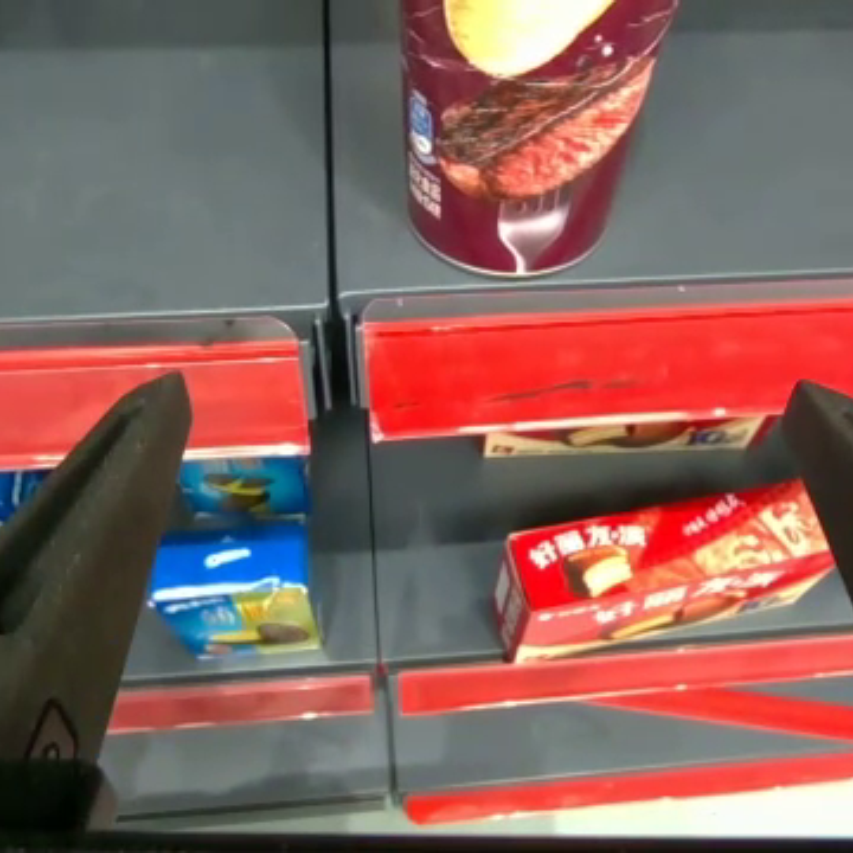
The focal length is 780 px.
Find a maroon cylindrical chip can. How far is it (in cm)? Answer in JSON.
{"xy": [527, 69], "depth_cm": 19.7}
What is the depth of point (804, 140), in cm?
29.3
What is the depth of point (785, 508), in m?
0.58
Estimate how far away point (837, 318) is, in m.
0.27
